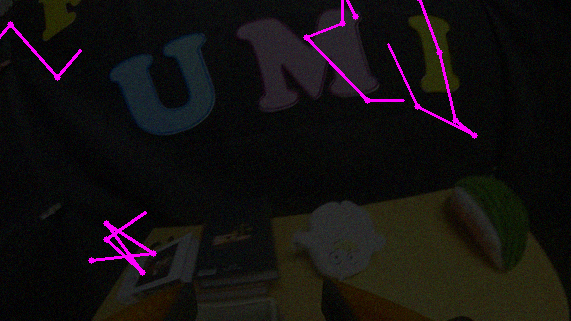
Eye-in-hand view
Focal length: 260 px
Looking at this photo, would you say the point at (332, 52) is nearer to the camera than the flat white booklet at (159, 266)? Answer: No
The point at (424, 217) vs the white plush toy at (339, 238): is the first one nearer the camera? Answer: No
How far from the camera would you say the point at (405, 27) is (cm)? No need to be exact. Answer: The camera is separated from the point at (405, 27) by 64 cm.
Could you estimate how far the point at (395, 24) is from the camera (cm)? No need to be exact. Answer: The distance between the lens and the point at (395, 24) is 63 cm.
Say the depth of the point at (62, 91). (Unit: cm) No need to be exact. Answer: Relative to the camera, the point at (62, 91) sits at a depth of 64 cm.
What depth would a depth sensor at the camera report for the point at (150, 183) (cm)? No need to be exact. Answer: The point at (150, 183) lies at roughly 81 cm from the camera.
